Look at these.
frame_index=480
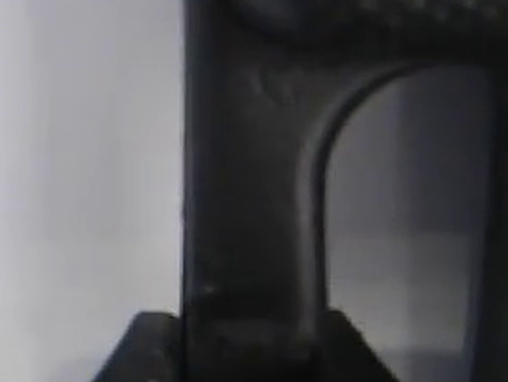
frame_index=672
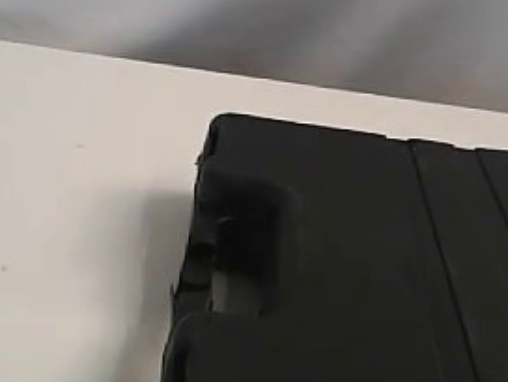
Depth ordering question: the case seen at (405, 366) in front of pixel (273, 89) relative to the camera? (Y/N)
Y
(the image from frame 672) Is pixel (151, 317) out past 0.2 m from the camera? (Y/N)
Y
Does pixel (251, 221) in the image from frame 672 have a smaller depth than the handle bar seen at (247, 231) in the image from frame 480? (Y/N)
N
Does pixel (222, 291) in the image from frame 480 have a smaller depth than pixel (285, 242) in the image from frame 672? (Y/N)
Y
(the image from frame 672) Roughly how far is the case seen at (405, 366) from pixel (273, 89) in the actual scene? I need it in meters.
0.382
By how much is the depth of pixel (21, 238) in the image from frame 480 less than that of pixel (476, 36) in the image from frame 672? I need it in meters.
0.760
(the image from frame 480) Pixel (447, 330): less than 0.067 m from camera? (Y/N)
N
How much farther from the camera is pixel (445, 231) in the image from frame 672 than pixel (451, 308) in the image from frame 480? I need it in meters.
0.291
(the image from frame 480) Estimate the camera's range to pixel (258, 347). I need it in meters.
0.102
